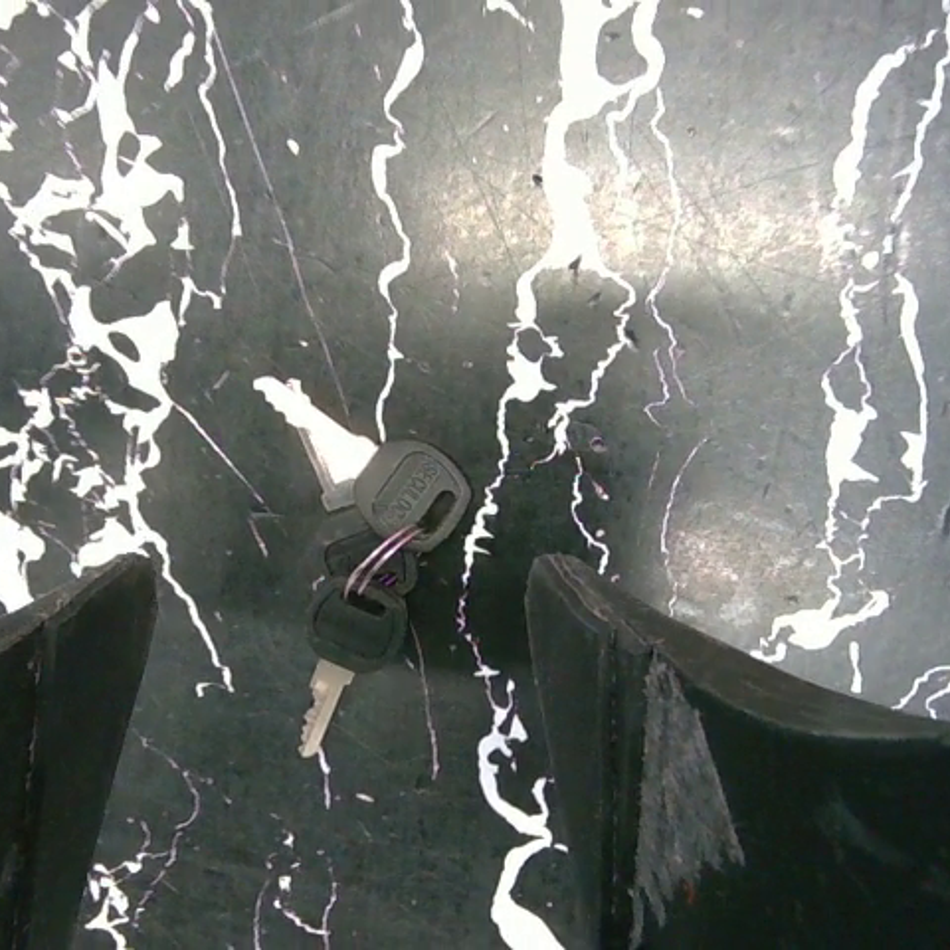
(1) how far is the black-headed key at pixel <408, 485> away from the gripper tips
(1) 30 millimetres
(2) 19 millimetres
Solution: 1
